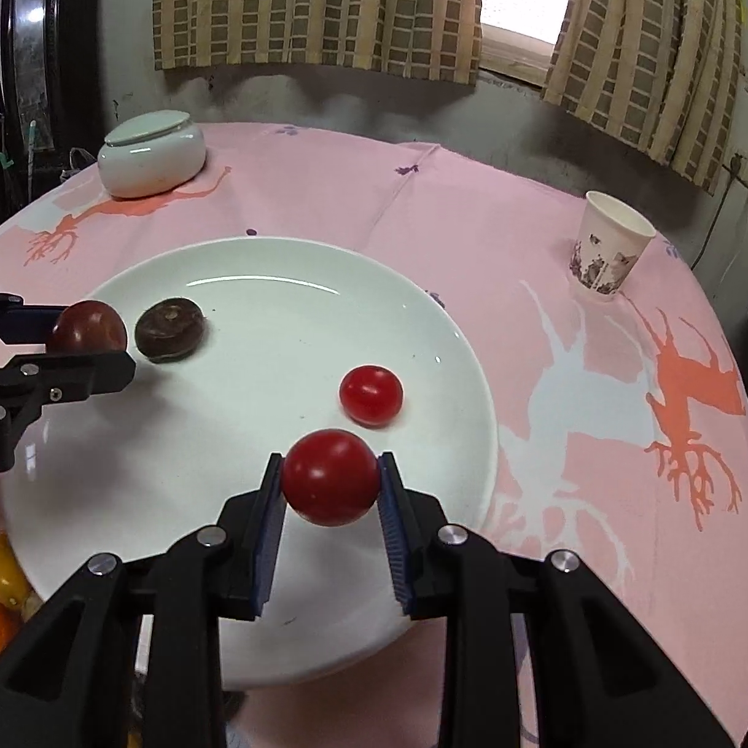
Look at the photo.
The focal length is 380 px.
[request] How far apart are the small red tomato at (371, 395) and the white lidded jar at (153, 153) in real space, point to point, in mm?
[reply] About 365 mm, straight-line.
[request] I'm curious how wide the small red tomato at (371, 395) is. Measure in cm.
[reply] About 3 cm, judging by the image.
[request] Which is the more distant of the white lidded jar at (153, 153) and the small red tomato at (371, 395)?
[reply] The white lidded jar lies farther out.
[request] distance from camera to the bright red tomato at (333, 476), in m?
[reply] It's 0.10 m away.
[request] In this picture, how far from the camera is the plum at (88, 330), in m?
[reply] Close to 0.13 m.
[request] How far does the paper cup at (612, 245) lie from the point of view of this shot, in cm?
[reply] Looks like 23 cm.
